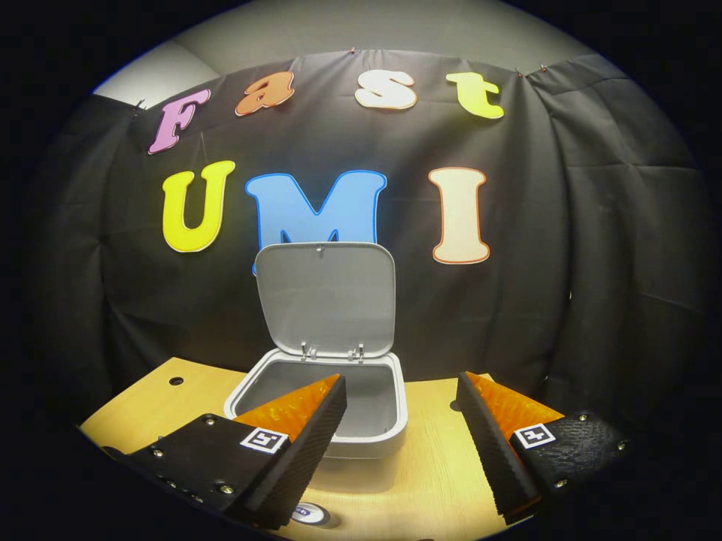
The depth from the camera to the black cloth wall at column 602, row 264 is 42.5 centimeters.
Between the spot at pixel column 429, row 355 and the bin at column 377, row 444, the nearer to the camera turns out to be the bin at column 377, row 444.
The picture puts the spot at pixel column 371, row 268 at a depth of 30.9 centimeters.
